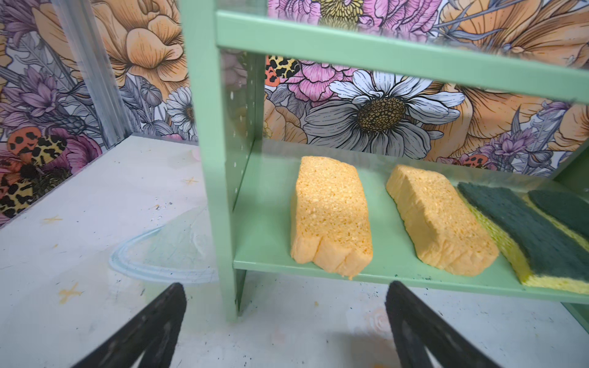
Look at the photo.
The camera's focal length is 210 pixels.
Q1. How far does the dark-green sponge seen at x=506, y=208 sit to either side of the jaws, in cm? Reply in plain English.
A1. The left/right displacement of the dark-green sponge seen at x=506, y=208 relative to the tool tip is 23.6 cm to the right.

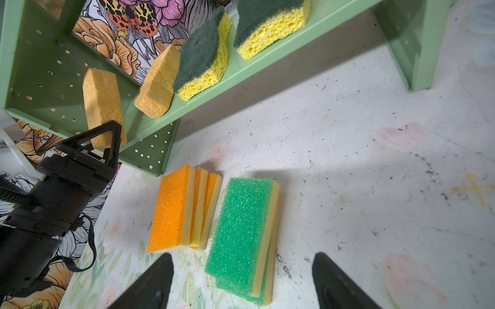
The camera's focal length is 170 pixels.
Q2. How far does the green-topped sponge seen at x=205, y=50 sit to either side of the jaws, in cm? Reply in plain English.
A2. The left/right displacement of the green-topped sponge seen at x=205, y=50 relative to the tool tip is 3.9 cm to the left.

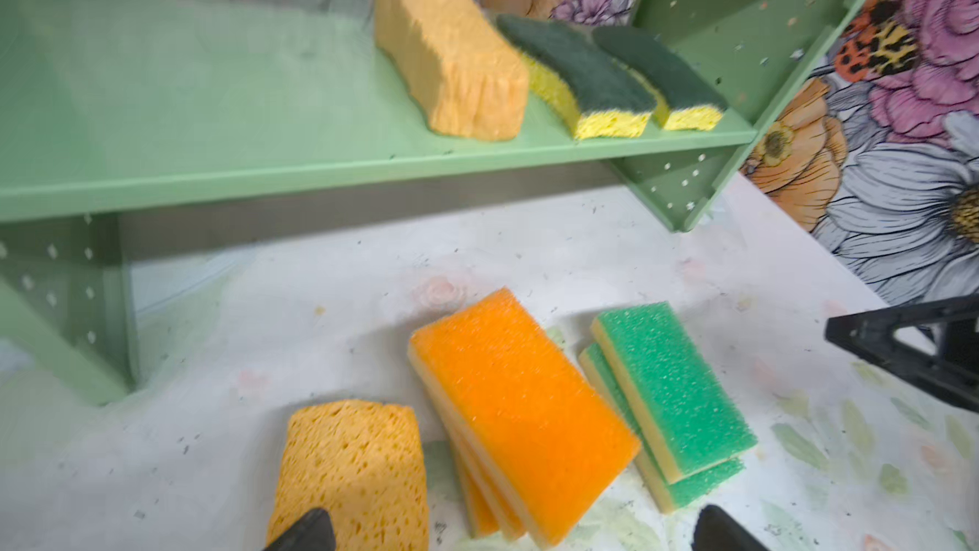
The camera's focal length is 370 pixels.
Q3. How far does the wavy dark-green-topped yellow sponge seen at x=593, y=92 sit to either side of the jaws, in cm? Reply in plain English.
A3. The left/right displacement of the wavy dark-green-topped yellow sponge seen at x=593, y=92 relative to the tool tip is 4.9 cm to the right.

